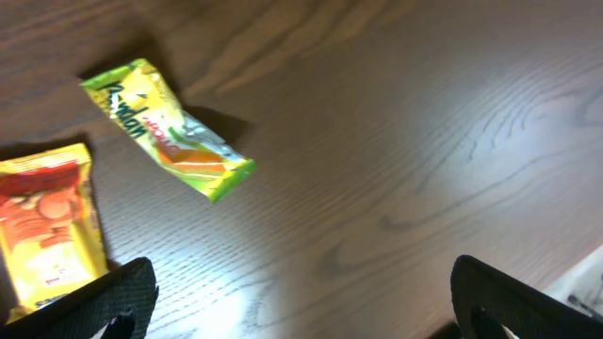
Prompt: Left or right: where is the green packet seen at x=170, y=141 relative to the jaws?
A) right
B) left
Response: B) left

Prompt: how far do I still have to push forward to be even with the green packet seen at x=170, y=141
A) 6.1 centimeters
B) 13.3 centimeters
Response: B) 13.3 centimeters

